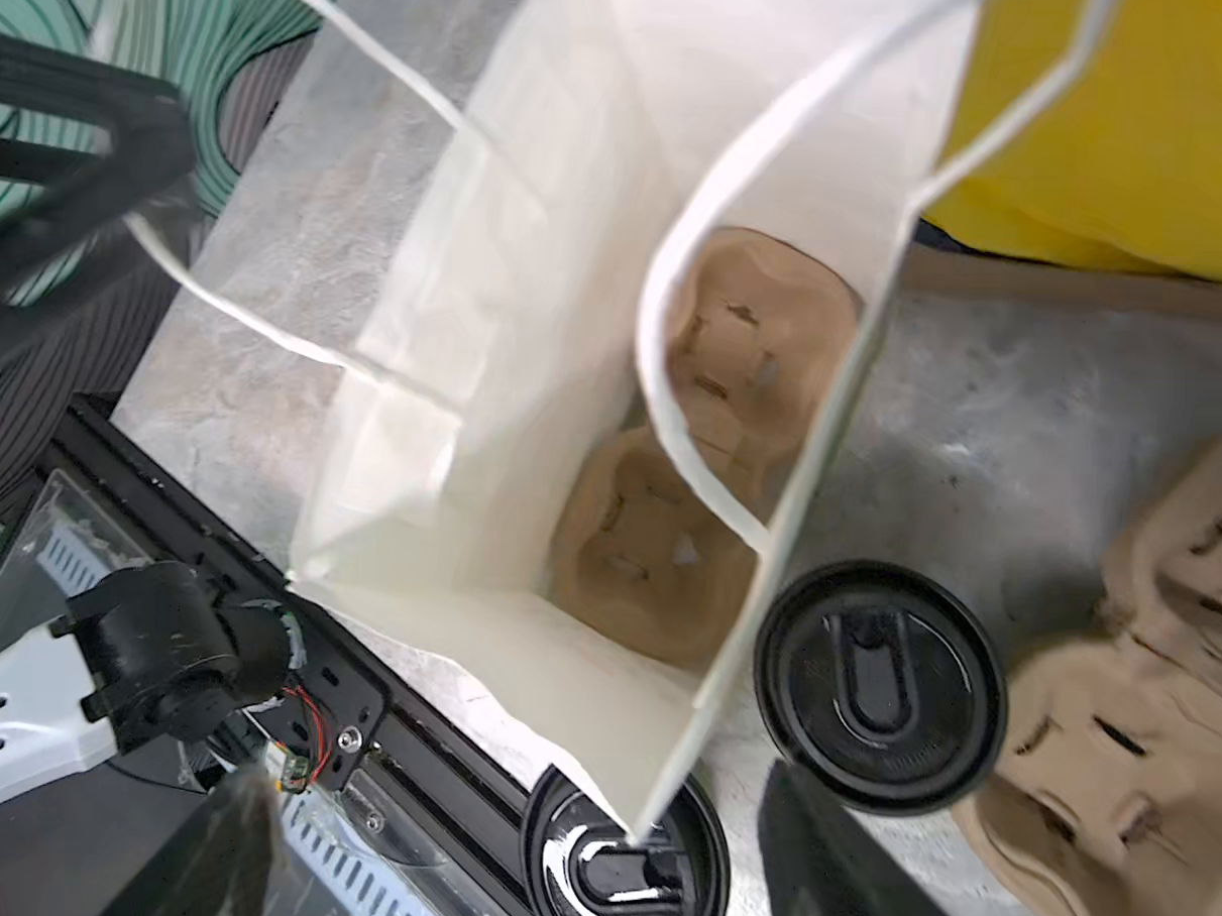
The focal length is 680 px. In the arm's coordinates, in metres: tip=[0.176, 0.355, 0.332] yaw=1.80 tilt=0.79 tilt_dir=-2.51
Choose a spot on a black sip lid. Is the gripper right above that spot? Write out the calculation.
Black sip lid: at (878, 675)
Where the gripper would land: (712, 650)
Gap right in the picture ≈ 0.070 m
Gap up in the picture ≈ 0.000 m
Picture right, in the arm's axes = (cos(yaw), sin(yaw)) = (cos(1.80), sin(1.80)) = (-0.227, 0.974)
Picture up, in the arm's axes = (-sin(yaw), cos(yaw)) = (-0.974, -0.227)
Move = gap right × picture right + gap up × picture up = 0.070 × (-0.227, 0.974) + 0.000 × (-0.974, -0.227) = (-0.016, 0.068) m
Goal = tip + move = (0.176, 0.355) + (-0.016, 0.068) = (0.160, 0.423) m
Distance to move = √((-0.016)² + 0.068²) = 0.070 m
Lined up (within 0.02 m)? 0.070 ≥ 0.02, so no
